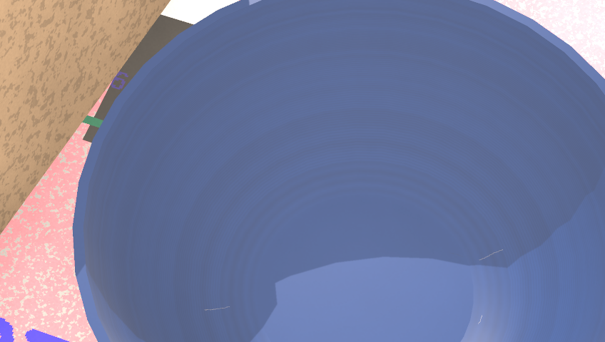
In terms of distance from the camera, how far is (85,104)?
482mm

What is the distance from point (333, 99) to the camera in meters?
0.466

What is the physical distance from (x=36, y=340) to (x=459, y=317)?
0.422ft

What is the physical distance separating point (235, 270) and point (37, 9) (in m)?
0.100

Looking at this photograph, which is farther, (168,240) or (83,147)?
(83,147)

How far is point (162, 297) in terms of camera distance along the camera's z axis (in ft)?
1.421

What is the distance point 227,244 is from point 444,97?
8.2cm

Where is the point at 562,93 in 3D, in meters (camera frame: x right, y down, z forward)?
(0.077, -0.023, 0.439)

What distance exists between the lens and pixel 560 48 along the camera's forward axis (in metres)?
0.432

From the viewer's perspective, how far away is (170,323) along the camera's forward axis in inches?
16.93

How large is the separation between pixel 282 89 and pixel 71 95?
0.068 m

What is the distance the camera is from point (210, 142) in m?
0.455

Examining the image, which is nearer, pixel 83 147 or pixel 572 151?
pixel 572 151

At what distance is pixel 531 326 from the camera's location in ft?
1.433

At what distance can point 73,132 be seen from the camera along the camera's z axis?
0.483 meters

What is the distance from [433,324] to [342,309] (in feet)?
0.092

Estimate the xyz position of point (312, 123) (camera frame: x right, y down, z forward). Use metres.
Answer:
(0.003, -0.015, 0.467)

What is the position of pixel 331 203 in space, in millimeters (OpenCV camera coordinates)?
(9, 10, 466)

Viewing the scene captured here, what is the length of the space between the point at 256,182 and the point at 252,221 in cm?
1.3

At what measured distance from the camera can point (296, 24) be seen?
45.2 centimetres
